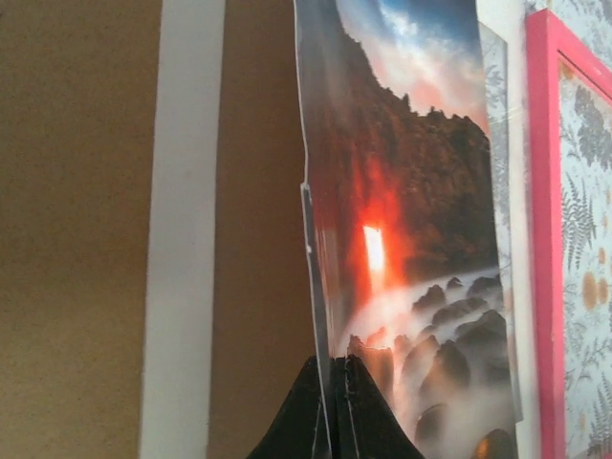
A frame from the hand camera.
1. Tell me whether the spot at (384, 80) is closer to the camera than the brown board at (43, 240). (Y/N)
N
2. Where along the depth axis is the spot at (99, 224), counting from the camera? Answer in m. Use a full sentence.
The distance between the lens and the spot at (99, 224) is 0.147 m.
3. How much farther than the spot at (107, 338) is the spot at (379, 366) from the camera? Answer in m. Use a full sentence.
The distance from the camera to the spot at (379, 366) minus the distance to the spot at (107, 338) comes out to 0.074 m.
